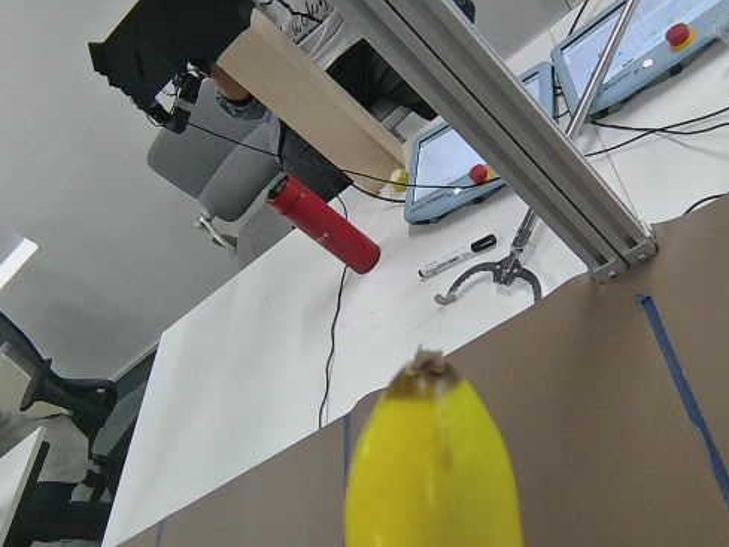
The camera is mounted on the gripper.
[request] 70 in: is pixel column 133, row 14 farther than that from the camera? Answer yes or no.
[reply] No
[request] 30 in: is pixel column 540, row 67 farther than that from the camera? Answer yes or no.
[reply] Yes
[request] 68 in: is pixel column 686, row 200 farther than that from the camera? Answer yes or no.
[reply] No
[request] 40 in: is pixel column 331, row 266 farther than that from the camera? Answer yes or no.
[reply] Yes
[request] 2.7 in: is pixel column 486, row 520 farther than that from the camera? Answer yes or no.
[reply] Yes
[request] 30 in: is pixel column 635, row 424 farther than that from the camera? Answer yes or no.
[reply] No
